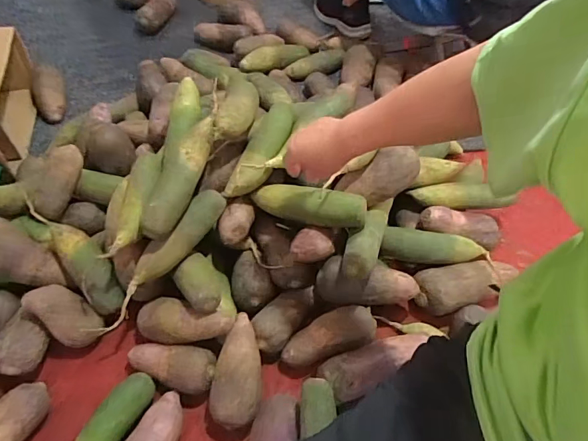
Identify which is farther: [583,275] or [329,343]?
[329,343]

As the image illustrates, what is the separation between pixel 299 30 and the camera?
125.4 centimetres

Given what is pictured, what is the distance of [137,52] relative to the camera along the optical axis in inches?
48.68

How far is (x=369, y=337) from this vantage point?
68.1 centimetres

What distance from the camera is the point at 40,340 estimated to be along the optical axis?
0.656 m

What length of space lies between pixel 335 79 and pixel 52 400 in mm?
974

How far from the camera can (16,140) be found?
3.564 feet

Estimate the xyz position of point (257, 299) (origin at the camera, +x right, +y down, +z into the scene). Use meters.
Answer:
(-0.060, 0.128, 0.703)

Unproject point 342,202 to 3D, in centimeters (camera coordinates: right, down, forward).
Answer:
(7.7, -2.8, 68.1)

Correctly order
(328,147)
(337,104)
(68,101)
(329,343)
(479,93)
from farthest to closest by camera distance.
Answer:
(68,101) → (337,104) → (329,343) → (328,147) → (479,93)

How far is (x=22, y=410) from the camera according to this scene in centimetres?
59.7

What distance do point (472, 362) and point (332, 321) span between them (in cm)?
34.4

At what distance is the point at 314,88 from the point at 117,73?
0.546 m

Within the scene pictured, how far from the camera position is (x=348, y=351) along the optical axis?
0.671 m

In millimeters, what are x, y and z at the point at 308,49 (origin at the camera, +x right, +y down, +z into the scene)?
(40, -471, 1186)

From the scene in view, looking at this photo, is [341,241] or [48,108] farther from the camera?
[48,108]

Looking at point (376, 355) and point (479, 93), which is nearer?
point (479, 93)

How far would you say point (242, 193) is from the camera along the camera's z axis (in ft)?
2.313

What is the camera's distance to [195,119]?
737mm

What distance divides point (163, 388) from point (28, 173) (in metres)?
0.523

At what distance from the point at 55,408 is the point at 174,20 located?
3.608ft

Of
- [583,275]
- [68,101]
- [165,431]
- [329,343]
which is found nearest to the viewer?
[583,275]

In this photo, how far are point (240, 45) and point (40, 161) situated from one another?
1.829ft
